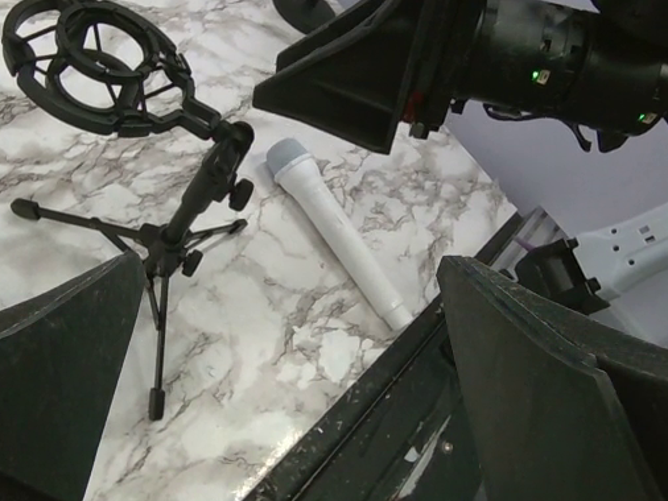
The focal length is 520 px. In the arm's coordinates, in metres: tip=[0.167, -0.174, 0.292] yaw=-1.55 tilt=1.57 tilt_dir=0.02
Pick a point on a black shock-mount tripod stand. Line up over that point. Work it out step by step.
Black shock-mount tripod stand: pixel (170, 244)
Spot straight below the gripper: (87, 470)
Gap right in the picture ≈ 0.008 m
Gap up in the picture ≈ 0.139 m
Picture right, in the arm's axes = (cos(yaw), sin(yaw)) = (cos(-1.55), sin(-1.55)) = (0.021, -1.000)
Picture up, in the arm's axes = (-sin(yaw), cos(yaw)) = (1.000, 0.021)
Move = gap right × picture right + gap up × picture up = 0.008 × (0.021, -1.000) + 0.139 × (1.000, 0.021) = (0.139, -0.005) m
Target = tip + move = (0.167, -0.174) + (0.139, -0.005) = (0.306, -0.179) m
Distance to move = √(0.139² + (-0.005)²) = 0.139 m
Lined up before moving (within 0.02 m)? 0.139 ≥ 0.02, so no
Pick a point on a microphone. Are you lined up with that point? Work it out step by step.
Microphone: pixel (291, 164)
Spot straight below the gripper: (87, 470)
Gap right in the picture ≈ 0.116 m
Gap up in the picture ≈ 0.298 m
Picture right, in the arm's axes = (cos(yaw), sin(yaw)) = (cos(-1.55), sin(-1.55)) = (0.021, -1.000)
Picture up, in the arm's axes = (-sin(yaw), cos(yaw)) = (1.000, 0.021)
Move = gap right × picture right + gap up × picture up = 0.116 × (0.021, -1.000) + 0.298 × (1.000, 0.021) = (0.300, -0.110) m
Target = tip + move = (0.167, -0.174) + (0.300, -0.110) = (0.467, -0.284) m
Distance to move = √(0.300² + (-0.110)²) = 0.320 m
Lined up (within 0.02 m)? 0.320 ≥ 0.02, so no
